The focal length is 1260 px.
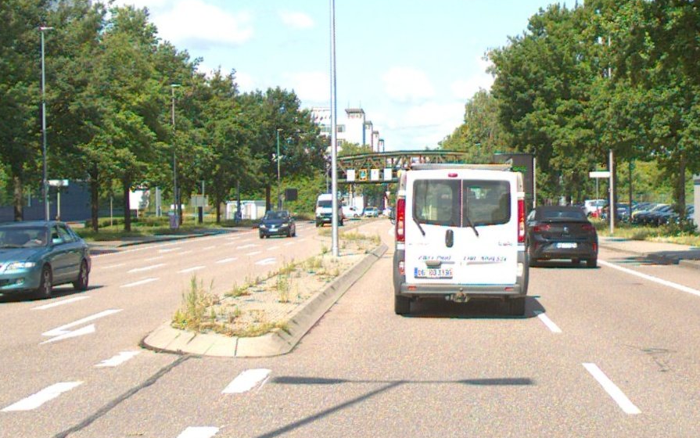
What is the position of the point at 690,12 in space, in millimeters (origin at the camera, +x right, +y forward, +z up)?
(8153, 29698, 4731)

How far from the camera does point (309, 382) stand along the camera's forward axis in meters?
10.9

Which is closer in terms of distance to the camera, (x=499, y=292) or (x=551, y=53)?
(x=499, y=292)

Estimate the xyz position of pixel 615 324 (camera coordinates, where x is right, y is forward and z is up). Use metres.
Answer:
(3.44, 16.14, -1.31)

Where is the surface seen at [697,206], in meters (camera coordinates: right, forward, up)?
(16.58, 59.15, 0.56)

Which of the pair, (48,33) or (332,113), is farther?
(48,33)

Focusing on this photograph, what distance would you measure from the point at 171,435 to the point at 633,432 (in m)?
3.12

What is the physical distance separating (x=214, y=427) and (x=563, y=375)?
12.6ft

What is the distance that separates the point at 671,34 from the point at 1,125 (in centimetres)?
3386

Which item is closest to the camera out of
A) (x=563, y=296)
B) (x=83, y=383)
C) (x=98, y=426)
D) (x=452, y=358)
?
(x=98, y=426)

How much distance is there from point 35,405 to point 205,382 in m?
1.47

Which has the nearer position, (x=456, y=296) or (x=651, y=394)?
(x=651, y=394)

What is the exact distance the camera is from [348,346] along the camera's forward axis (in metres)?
13.6

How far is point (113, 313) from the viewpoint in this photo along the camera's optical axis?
19273 millimetres

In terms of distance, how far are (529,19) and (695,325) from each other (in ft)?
200

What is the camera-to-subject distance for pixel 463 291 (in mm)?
16415

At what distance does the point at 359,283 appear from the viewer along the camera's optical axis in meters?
24.1

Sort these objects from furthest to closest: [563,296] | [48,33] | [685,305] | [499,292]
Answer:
[48,33], [563,296], [685,305], [499,292]

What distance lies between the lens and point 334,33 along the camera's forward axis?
111 feet

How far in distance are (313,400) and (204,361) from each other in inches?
99.5

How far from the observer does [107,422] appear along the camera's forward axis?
8983 millimetres

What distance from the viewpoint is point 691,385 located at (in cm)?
1074

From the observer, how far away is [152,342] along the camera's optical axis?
14.0 m
